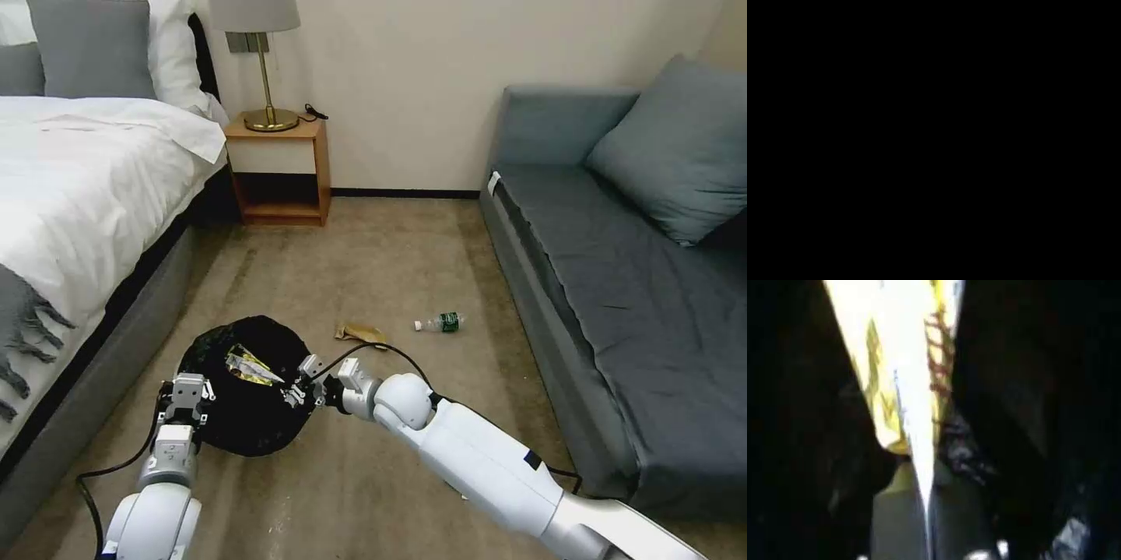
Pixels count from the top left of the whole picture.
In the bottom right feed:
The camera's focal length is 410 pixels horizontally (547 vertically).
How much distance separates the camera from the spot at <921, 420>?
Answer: 112 mm.
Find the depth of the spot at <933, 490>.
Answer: 107 mm.
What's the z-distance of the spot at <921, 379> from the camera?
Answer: 112 mm.
